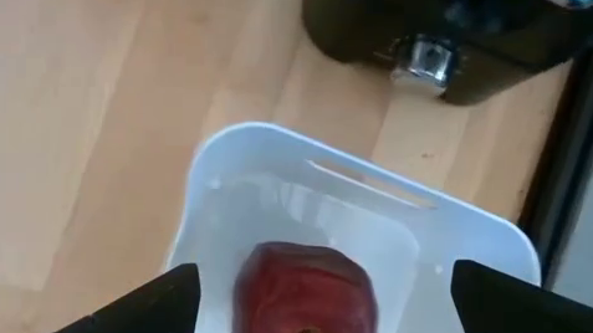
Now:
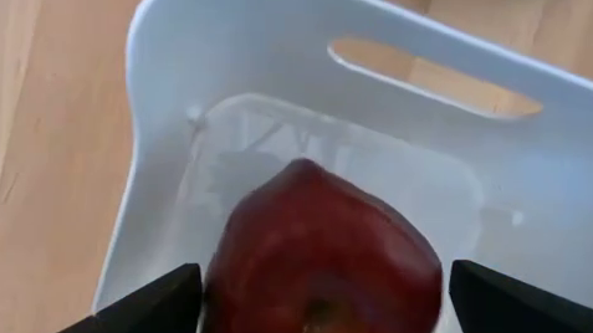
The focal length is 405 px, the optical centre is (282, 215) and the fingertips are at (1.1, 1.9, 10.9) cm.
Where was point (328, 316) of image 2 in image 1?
out of view
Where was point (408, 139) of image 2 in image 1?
[367, 208]
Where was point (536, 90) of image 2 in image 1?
[432, 202]
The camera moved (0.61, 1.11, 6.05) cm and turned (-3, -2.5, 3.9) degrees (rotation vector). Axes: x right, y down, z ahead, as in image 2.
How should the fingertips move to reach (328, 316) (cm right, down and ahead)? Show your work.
In image 1: out of view, so can't triangulate
Depth by eye ≈ 9.0 cm
Right of the camera = (x - centre x) · depth / focal length = (328 - 282) · 9.0 / 405 = 1.0 cm
Down from the camera = (y - centre y) · depth / focal length = (316 - 215) · 9.0 / 405 = 2.2 cm
Offset = (right, down, depth) - fingertips = (1.0, 2.2, 9.0) - (1.1, 1.9, 10.9) = (-0.1, 0.3, -1.9) cm
Would closing now pinch that exact spot? yes
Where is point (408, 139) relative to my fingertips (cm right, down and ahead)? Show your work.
In image 1: (367, 208)
Lens distortion: small
Corrected for the turn = (367, 208) rotated by (3, 2.5, -3.9) degrees = (384, 180)
Parallax in y = 180 - 139 = 41 px
Pixels from centre = 180 - 215 = -35 px
Depth = (focal length · move down - pixels from centre · move ahead) / parallax = (405 · 1.11 - (-35) · 6.05) / 41 = (449.55 - (-211.75)) / 41 = 661.3 / 41 = 16.1 cm
Right of the camera = (x - centre x) · depth / focal length = (408 - 282) · 16.1 / 405 = 5.0 cm
Down from the camera = (y - centre y) · depth / focal length = (139 - 215) · 16.1 / 405 = -3.0 cm
Offset = (right, down, depth) - fingertips = (5.0, -3.0, 16.1) - (1.1, 1.9, 10.9) = (3.9, -4.9, 5.2) cm
Would closing now pinch that exact spot? no
